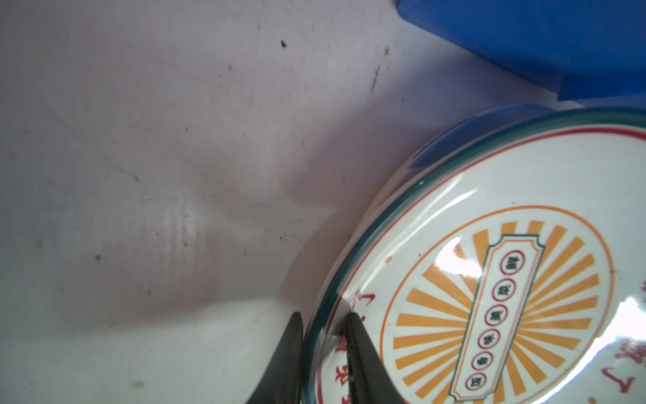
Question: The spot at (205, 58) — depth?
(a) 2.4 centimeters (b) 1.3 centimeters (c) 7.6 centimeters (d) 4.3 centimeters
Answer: c

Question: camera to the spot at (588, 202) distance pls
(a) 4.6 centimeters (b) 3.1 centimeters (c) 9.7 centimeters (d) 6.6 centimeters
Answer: c

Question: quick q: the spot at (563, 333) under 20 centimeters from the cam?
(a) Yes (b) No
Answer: a

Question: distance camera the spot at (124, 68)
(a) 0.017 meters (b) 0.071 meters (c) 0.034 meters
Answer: b

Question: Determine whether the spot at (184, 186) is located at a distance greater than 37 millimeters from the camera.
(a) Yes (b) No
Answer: a

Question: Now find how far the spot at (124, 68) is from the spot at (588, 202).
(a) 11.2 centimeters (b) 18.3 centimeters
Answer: b

